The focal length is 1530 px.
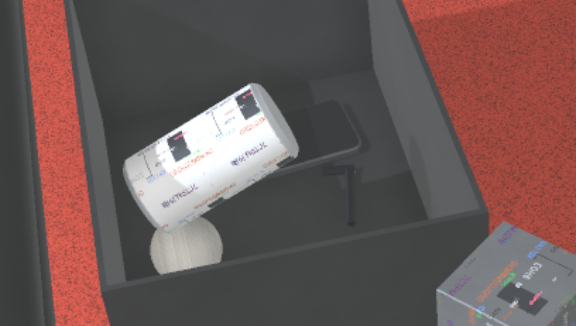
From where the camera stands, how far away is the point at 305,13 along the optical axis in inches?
52.92

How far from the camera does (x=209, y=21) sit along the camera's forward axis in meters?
1.332

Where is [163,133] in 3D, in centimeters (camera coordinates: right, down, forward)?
(-11.1, -2.6, 136.2)

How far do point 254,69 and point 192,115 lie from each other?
0.069 m

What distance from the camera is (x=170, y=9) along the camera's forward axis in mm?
1315

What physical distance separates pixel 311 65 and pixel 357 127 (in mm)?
82

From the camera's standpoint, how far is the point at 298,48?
136.8 centimetres

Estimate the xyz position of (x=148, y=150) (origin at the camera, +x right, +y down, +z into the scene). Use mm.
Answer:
(-105, -10, 1158)

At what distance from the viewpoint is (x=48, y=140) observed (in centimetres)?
137.6

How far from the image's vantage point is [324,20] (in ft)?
4.438

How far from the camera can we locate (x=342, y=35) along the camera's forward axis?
1.368 metres

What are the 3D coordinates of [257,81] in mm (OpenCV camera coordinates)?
(-27, -74, 1384)

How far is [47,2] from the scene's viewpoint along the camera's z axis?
153.5cm

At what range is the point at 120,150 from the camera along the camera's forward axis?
1351 mm
